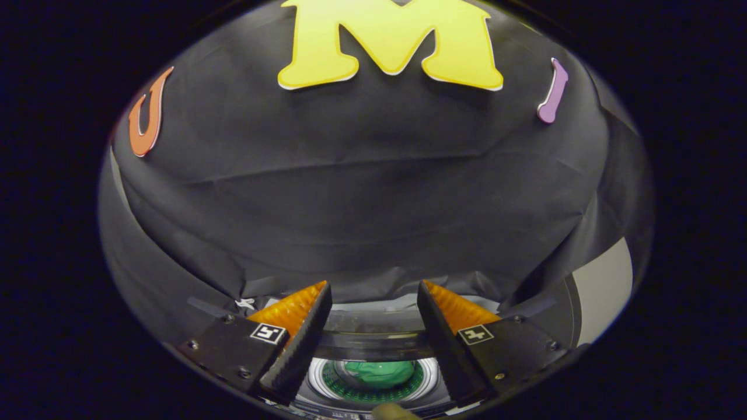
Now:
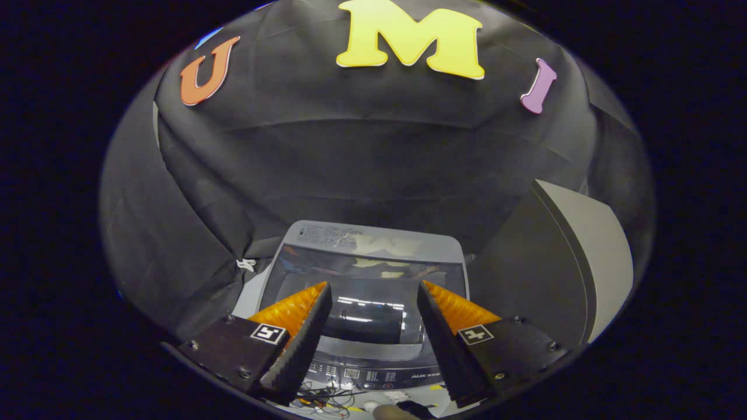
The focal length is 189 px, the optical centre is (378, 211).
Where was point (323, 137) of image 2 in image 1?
[289, 188]
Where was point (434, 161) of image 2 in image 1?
[433, 199]
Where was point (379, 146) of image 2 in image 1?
[363, 191]
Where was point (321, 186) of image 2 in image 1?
[303, 237]
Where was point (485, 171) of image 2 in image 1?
[491, 198]
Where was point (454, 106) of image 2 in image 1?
[459, 129]
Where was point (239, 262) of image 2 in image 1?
[238, 302]
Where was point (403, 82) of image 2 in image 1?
[386, 101]
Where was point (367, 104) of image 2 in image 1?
[338, 140]
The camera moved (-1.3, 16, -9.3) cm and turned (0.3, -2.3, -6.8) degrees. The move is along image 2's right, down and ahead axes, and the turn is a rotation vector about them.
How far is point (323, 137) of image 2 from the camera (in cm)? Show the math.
In image 1: (289, 188)
Lens distortion: too large to triangulate
Depth by eye ≈ 46.7 cm
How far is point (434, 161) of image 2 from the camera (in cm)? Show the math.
In image 1: (433, 199)
Lens distortion: too large to triangulate
Depth by eye ≈ 54.3 cm
